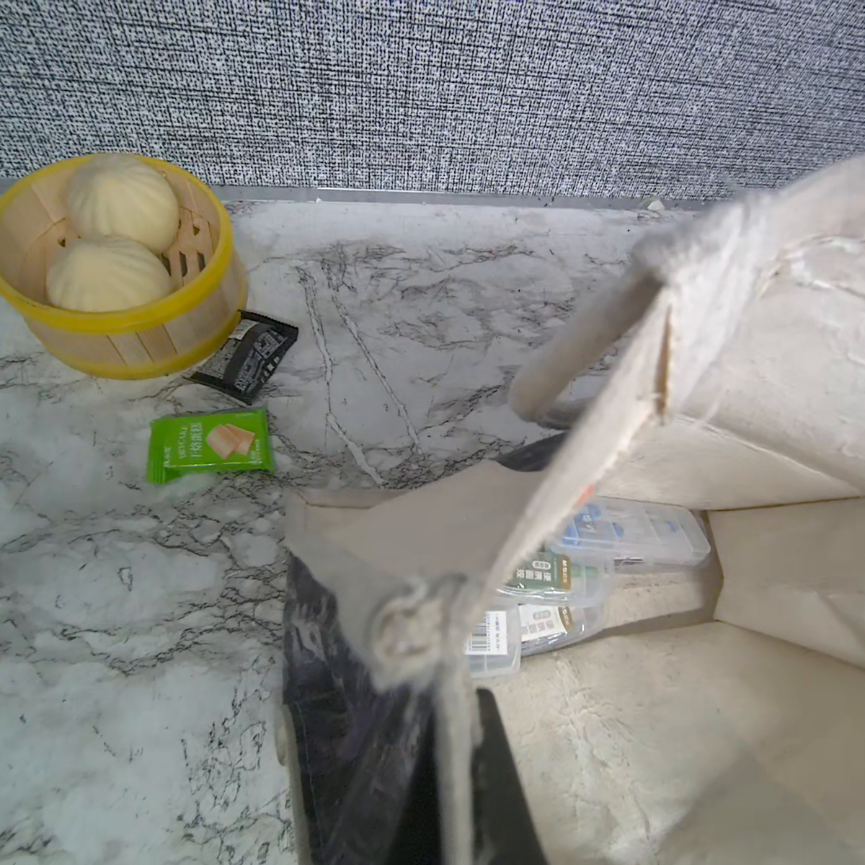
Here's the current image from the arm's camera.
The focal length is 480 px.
How far is the black packet near (247, 359) from where the picture was taken?
~375 millimeters
What gripper opening do I need for the green packet near (208, 447)?
~42 millimeters
